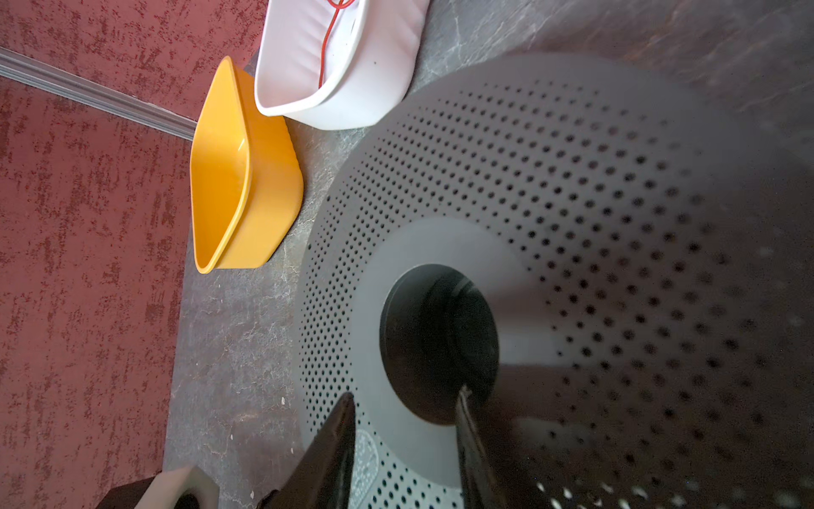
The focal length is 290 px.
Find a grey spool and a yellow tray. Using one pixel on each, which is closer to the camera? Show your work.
Grey spool: pixel (555, 177), depth ≈ 8.5 cm
Yellow tray: pixel (230, 136), depth ≈ 44.3 cm
Comparison: 8.5 < 44.3
Closer: grey spool
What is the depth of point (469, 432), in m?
0.077
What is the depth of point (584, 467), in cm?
6.9
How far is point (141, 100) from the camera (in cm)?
64.1
